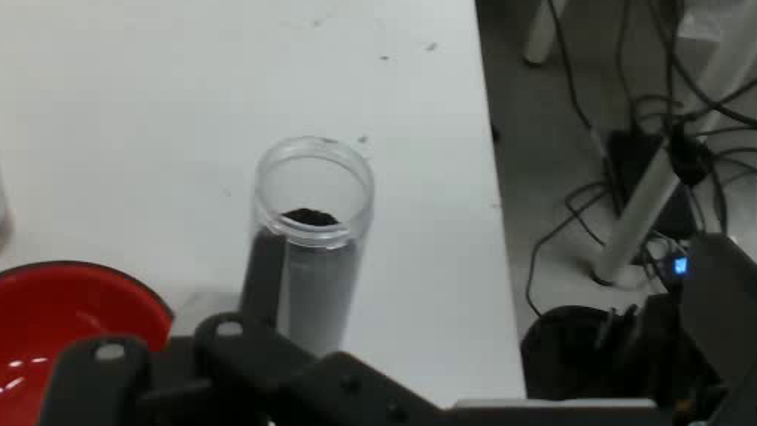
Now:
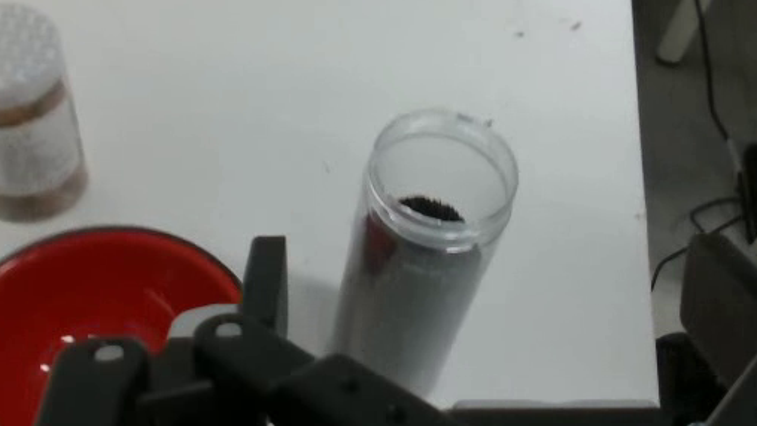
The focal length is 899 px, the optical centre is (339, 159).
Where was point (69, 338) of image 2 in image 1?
[17, 364]
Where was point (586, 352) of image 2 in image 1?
[457, 322]
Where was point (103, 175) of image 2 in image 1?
[27, 219]
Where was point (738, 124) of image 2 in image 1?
[599, 114]
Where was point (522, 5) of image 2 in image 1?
[384, 33]
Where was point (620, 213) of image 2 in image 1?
[478, 204]
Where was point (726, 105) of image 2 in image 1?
[587, 97]
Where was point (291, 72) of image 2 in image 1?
[187, 111]
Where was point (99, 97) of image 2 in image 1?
[15, 150]
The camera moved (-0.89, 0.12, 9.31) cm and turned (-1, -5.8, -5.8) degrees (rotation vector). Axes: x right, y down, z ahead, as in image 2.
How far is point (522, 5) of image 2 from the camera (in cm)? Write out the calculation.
In image 1: (384, 33)
Lens distortion: small
Corrected for the turn = (384, 33) rotated by (1, 5.8, 5.8) degrees = (490, 25)
Shift in x = 490 - 522 = -32 px
Pixels from centre = 490 - 339 = 151 px
Depth = (focal length * move right - pixels from centre * move ahead) / shift = (899 * (-0.89) - 151 * 9.31) / (-32) = (-800.11 - 1405.81) / (-32) = -2205.92 / (-32) = 68.9 cm
